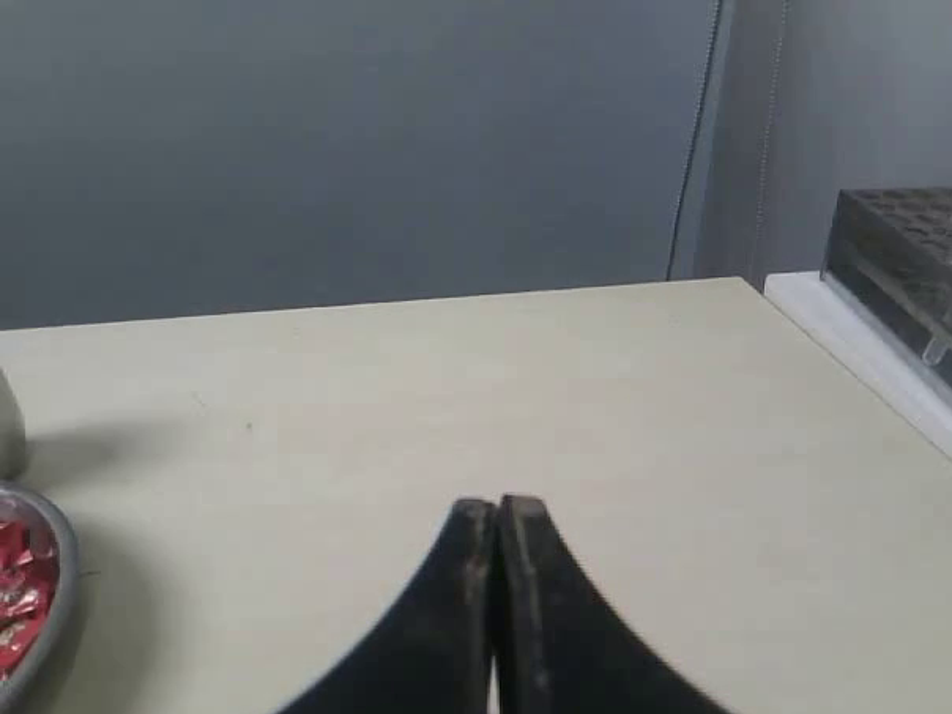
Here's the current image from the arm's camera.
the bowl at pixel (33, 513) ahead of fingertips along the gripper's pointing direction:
25.1 cm.
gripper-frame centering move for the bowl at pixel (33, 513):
23.8 cm to the left / 15.1 cm down.
